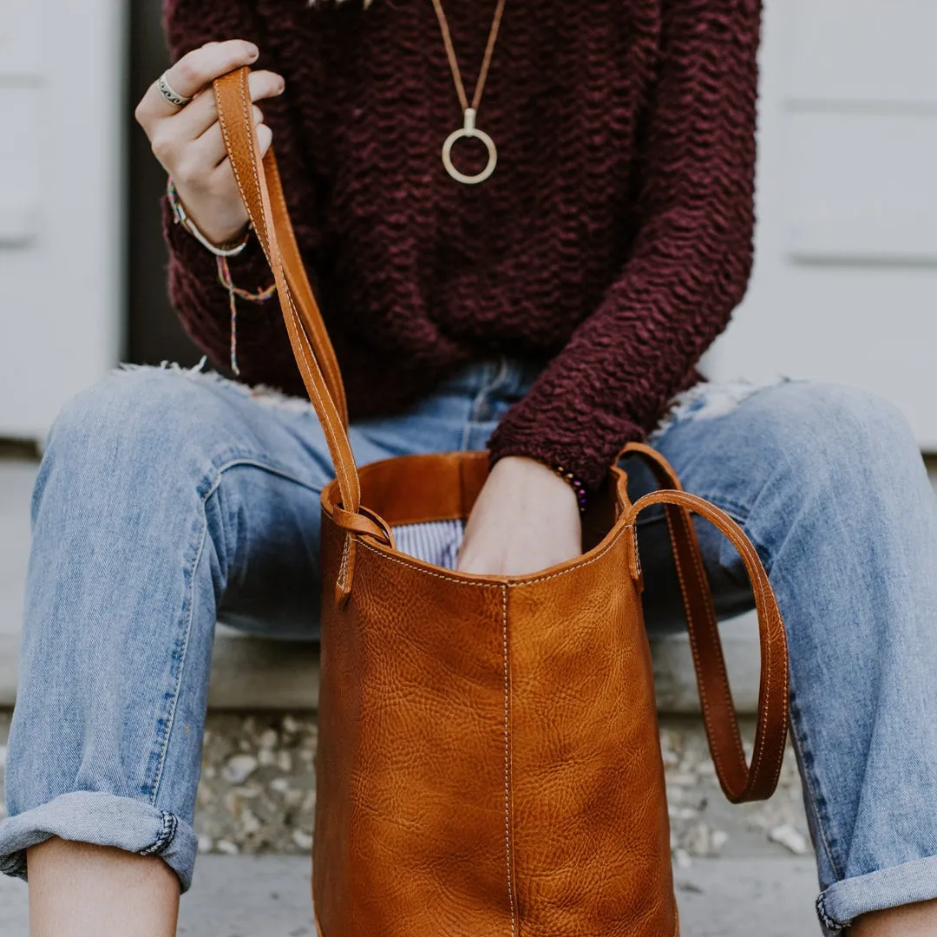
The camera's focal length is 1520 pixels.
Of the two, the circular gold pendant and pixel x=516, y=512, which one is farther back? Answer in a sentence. The circular gold pendant is further away.
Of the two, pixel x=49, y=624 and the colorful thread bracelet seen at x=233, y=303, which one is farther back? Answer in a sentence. The colorful thread bracelet seen at x=233, y=303 is further away.
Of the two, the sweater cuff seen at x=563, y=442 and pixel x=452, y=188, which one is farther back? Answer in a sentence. Pixel x=452, y=188 is further away.
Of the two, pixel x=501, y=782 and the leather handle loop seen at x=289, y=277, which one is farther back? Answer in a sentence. The leather handle loop seen at x=289, y=277 is further away.
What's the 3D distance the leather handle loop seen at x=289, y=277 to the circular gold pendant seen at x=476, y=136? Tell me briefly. About 22.7 centimeters, straight-line.
